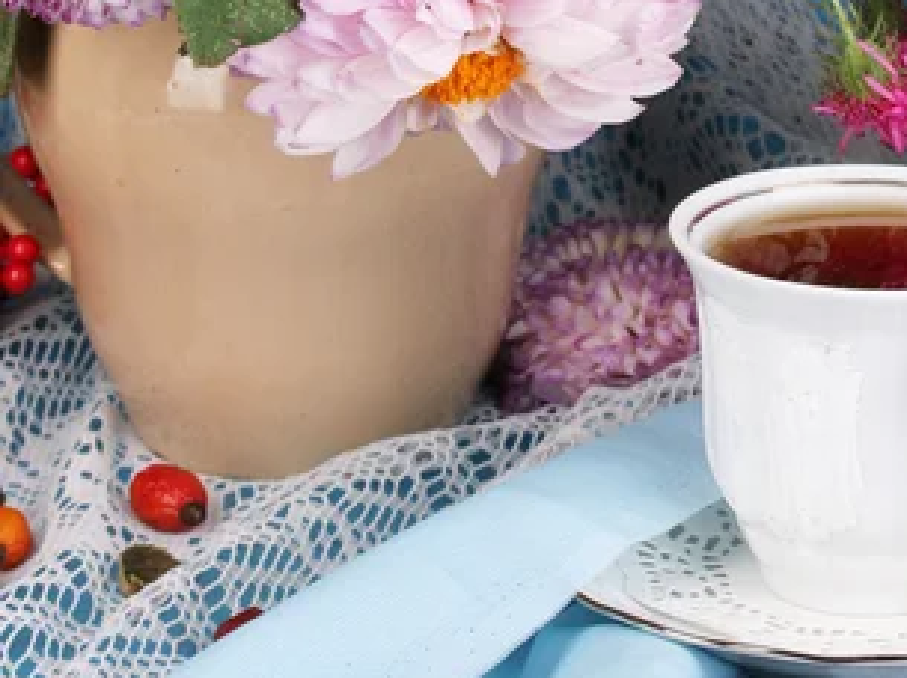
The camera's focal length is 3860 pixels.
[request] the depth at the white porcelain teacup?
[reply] Approx. 75.8 cm.
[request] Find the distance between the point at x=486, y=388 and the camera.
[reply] Approx. 92.9 cm.
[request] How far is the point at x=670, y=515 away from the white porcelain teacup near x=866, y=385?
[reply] Approx. 6.3 cm.
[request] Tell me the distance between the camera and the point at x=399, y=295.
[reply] Approx. 86.4 cm.
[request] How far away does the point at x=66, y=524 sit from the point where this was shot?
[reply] Approx. 85.5 cm.
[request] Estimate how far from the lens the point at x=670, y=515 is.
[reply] Approx. 79.7 cm.
